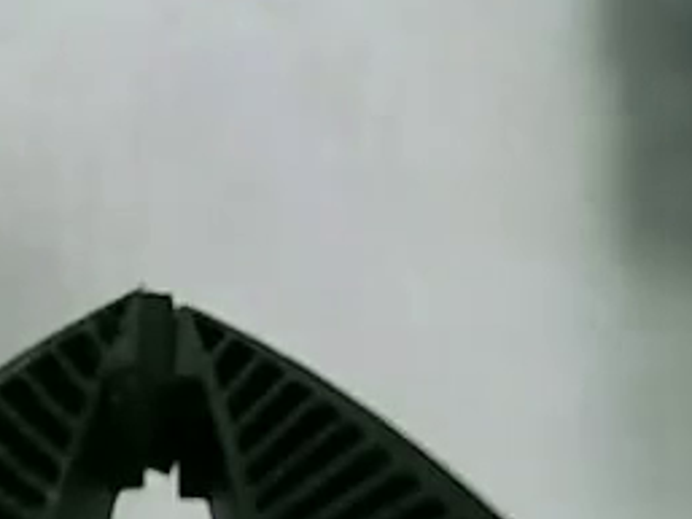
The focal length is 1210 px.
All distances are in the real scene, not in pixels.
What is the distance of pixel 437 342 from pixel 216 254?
39mm

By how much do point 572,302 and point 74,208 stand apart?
84 mm

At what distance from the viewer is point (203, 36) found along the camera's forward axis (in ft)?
0.679

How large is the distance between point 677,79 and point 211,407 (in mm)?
112

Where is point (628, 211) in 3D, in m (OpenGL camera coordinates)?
(0.043, 0.008, -0.192)

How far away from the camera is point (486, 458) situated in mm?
191

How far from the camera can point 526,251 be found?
0.194m

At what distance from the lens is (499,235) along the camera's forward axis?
195 mm

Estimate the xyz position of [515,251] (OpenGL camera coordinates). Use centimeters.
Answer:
(2.6, 0.1, -19.4)

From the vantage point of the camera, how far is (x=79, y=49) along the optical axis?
21.0 cm

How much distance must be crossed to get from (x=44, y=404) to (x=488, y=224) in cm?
10.1

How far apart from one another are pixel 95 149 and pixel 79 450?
0.110 meters

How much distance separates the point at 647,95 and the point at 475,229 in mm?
34

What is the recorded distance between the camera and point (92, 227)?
0.674 feet

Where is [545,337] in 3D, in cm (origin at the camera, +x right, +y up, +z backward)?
(3.0, -1.2, -19.2)

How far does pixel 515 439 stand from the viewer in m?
0.190

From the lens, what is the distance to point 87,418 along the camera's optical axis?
0.357 feet

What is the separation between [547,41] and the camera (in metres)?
0.198
